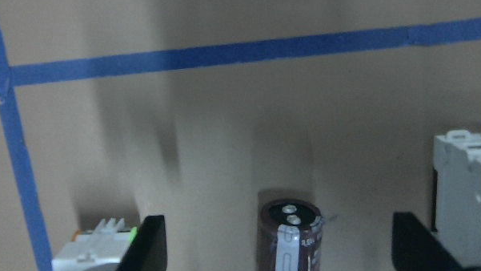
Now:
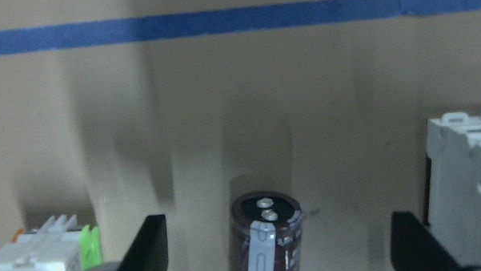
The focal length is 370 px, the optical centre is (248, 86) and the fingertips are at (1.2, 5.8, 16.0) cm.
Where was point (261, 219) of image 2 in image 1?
[287, 223]
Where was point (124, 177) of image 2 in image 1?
[166, 186]
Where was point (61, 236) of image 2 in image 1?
[113, 236]
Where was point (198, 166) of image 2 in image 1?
[230, 177]
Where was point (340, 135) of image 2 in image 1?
[356, 150]
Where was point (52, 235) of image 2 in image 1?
[105, 235]
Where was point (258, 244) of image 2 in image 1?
[284, 244]
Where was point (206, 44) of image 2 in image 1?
[239, 71]
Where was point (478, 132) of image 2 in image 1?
[477, 148]
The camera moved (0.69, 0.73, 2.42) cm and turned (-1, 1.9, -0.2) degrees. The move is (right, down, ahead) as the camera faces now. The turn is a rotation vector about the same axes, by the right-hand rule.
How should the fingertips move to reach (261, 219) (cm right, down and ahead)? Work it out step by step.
Match in image 1: (287, 223)
Lens distortion: small
With the camera's turn undone = (287, 223) rotated by (1, -1.9, 0.2) degrees = (274, 215)
Disparity in x = 274 - 261 = 13 px
Pixels from centre = 274 - 248 = 26 px
Depth = (focal length · move right - pixels from centre · move ahead) / disparity = (370 · 0.69 - 26 · 2.42) / 13 = (255.3 - 62.92) / 13 = 192.38 / 13 = 14.8 cm
Right of the camera = (x - centre x) · depth / focal length = (261 - 248) · 14.8 / 370 = 0.5 cm
Down from the camera = (y - centre y) · depth / focal length = (219 - 86) · 14.8 / 370 = 5.3 cm
From the fingertips = (right, down, depth) - fingertips = (0.5, 5.3, 14.8) - (1.2, 5.8, 16.0) = (-0.7, -0.5, -1.2) cm
Between the fingers? yes
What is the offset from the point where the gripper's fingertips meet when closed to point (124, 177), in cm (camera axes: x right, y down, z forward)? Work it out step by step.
Match in image 1: (166, 186)
Lens distortion: small
With the camera's turn undone = (166, 186) rotated by (1, -1.9, 0.2) degrees = (153, 180)
Disparity in x = 153 - 124 = 29 px
Pixels from centre = 153 - 248 = -95 px
Depth = (focal length · move right - pixels from centre · move ahead) / disparity = (370 · 0.69 - (-95) · 2.42) / 29 = (255.3 - (-229.9)) / 29 = 485.2 / 29 = 16.7 cm
Right of the camera = (x - centre x) · depth / focal length = (124 - 248) · 16.7 / 370 = -5.6 cm
Down from the camera = (y - centre y) · depth / focal length = (177 - 86) · 16.7 / 370 = 4.1 cm
From the fingertips = (right, down, depth) - fingertips = (-5.6, 4.1, 16.7) - (1.2, 5.8, 16.0) = (-6.8, -1.7, 0.7) cm
Between the fingers? no
